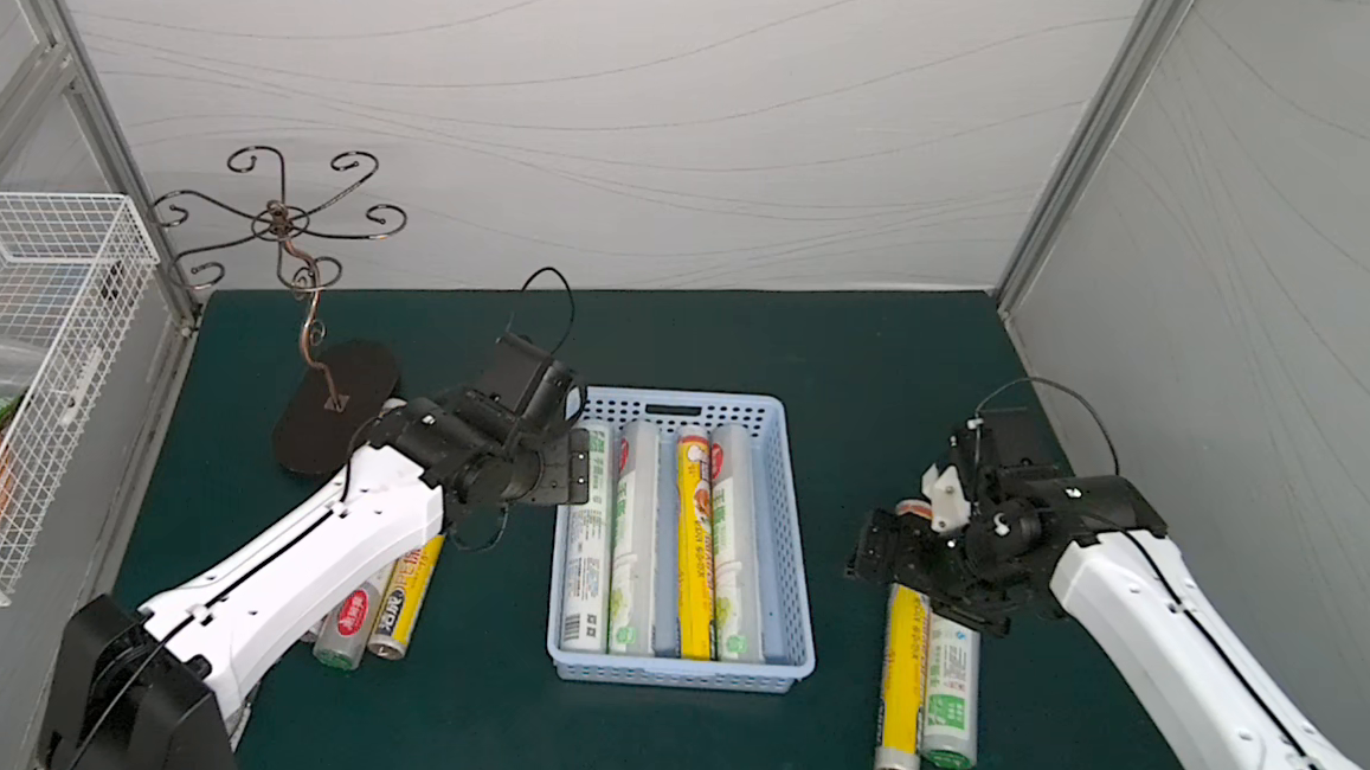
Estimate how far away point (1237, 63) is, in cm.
86.3
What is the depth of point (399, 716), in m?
0.881
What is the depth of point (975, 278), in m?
1.281
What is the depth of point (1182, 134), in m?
0.940
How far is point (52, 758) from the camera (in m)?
0.464
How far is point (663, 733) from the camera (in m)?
0.856
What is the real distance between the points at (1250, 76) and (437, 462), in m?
0.878
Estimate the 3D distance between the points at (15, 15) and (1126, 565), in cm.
109.8
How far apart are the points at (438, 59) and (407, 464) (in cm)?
60.0
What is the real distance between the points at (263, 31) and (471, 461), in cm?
64.2
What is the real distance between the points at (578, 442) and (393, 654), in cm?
31.6
